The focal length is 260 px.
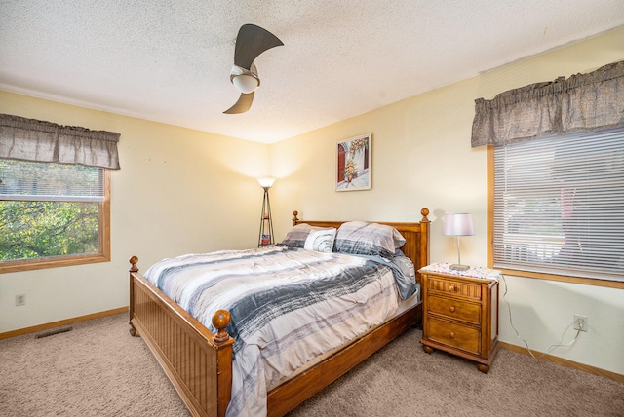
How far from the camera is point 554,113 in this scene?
2047 millimetres

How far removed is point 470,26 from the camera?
1860 millimetres

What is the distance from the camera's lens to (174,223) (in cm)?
374

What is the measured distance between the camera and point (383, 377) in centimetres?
194

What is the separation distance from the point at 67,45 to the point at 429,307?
11.8 feet

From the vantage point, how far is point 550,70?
7.01 feet

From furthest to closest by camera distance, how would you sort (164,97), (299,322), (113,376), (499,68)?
(164,97)
(499,68)
(113,376)
(299,322)

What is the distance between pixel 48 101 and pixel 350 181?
3.57 meters

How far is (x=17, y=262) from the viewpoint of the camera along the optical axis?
2.75 meters

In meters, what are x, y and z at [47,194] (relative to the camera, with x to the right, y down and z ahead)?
(-2.90, -0.15, 2.88)

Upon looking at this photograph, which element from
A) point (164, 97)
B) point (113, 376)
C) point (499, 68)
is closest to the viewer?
point (113, 376)

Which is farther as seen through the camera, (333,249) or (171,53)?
(333,249)

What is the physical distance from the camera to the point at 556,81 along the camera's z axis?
206 centimetres

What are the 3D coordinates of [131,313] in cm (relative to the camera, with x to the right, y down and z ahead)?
(-183, 106, 266)

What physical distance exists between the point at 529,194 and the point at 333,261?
178 cm

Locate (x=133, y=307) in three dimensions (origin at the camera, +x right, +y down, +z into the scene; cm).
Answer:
(-180, 99, 264)

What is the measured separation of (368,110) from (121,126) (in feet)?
10.3

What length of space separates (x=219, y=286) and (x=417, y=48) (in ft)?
7.60

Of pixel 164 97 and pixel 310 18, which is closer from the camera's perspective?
pixel 310 18

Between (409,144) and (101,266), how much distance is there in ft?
12.9

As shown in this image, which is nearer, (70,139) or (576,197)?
(576,197)

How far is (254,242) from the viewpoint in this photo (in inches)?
184

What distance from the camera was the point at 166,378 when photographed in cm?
197
